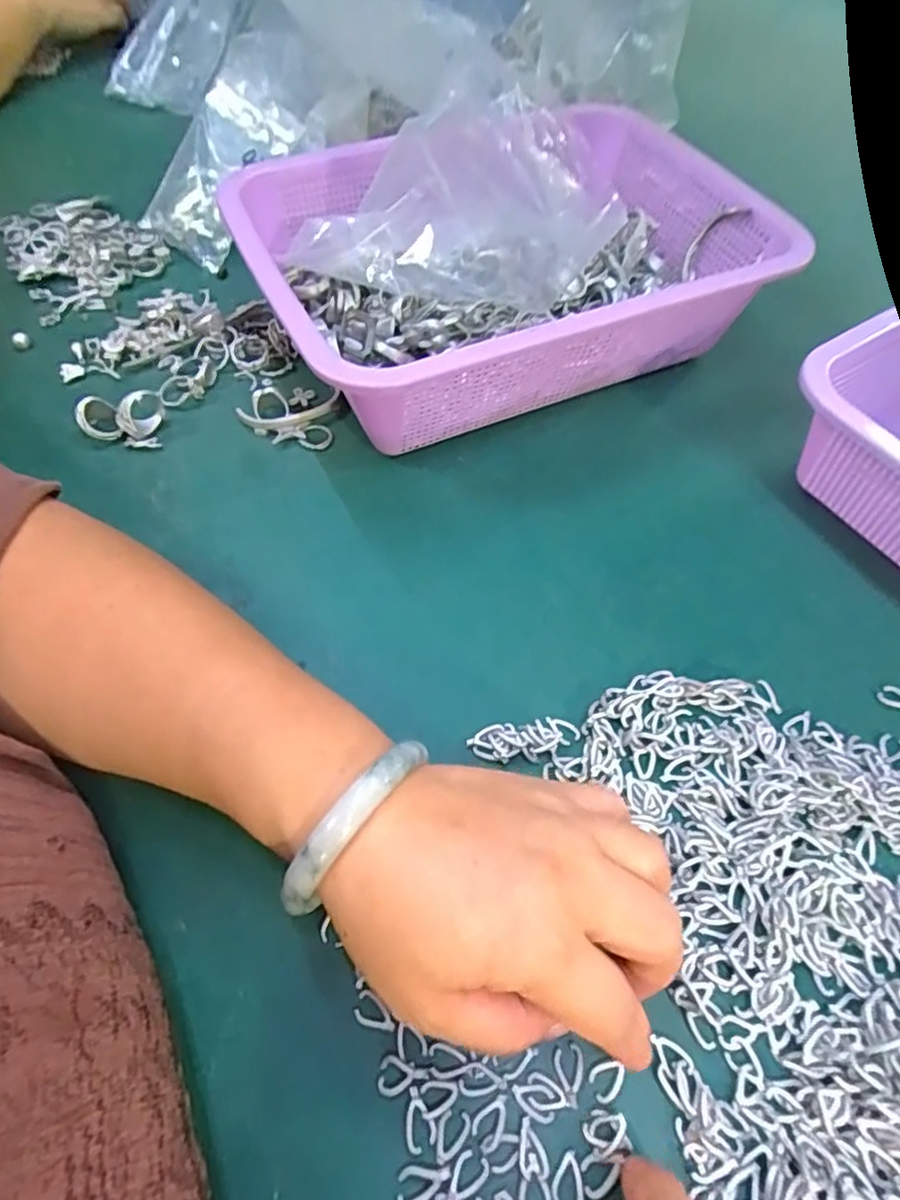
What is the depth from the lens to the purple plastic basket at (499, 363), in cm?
39.4
